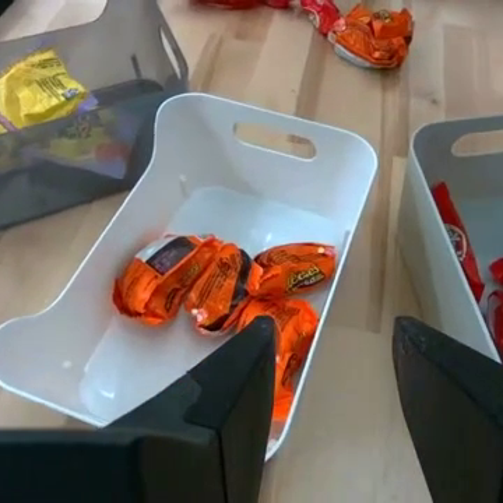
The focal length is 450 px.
Prompt: Suppose a fan blew on the yellow wrapper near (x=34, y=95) from the side that faces the centre of the picture. Which way would it get pushed, left or right?
Response: left

Prompt: Cropping away the upper part of the picture bit by bit, which of the orange-wrapped candy near (x=165, y=270) or the yellow wrapper is the last to remain?
Response: the orange-wrapped candy

Prompt: With 12 o'clock as straight ahead, which is closer to the direction of the orange-wrapped candy near (x=165, y=270) for a viewer at the camera looking where it looks: 3 o'clock or 9 o'clock?
Response: 9 o'clock

Prompt: From the wrist camera's view, if the gripper slides left, is it moving away from or toward the yellow wrapper?
Response: toward

Prompt: If I crop the image to keep only what lies left of the gripper, will the orange-wrapped candy near (x=165, y=270) still be in the crop?
Response: yes

